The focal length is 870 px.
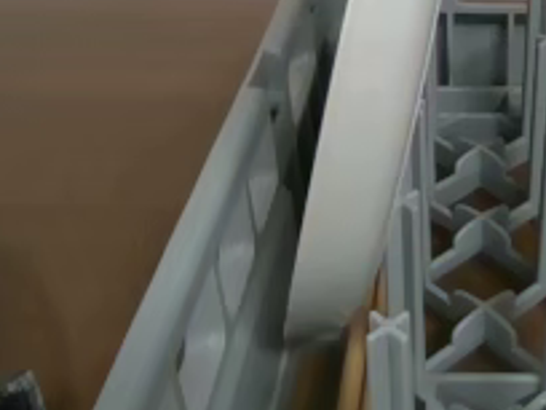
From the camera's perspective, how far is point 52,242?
0.422 m

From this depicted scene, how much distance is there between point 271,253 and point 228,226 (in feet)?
0.129

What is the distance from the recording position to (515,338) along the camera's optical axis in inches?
11.91

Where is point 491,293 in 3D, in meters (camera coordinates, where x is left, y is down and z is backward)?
(-0.087, 0.036, -0.344)

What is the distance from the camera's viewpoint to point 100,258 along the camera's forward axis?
40.8 centimetres

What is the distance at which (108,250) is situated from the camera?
41.3 centimetres

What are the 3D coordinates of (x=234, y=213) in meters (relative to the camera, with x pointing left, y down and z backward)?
(0.010, 0.002, -0.273)

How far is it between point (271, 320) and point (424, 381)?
0.055 m

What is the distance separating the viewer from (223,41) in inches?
22.69

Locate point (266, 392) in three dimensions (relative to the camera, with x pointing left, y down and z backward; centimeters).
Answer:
(0.0, 6.0, -29.6)

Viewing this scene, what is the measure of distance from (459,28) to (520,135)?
7.1cm

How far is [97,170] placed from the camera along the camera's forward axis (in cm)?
46.6

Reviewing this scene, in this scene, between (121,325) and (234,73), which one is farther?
(234,73)

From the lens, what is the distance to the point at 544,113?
0.419m

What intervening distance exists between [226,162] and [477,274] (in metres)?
0.132

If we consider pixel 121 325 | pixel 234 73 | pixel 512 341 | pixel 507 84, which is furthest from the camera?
pixel 234 73

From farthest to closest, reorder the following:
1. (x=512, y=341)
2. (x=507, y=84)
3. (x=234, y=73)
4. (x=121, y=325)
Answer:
(x=234, y=73) → (x=507, y=84) → (x=121, y=325) → (x=512, y=341)

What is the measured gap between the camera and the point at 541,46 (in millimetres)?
427

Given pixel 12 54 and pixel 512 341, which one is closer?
pixel 512 341

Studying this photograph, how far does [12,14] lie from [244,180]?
421 mm

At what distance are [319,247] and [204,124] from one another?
270 millimetres

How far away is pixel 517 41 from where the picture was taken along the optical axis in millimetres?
445
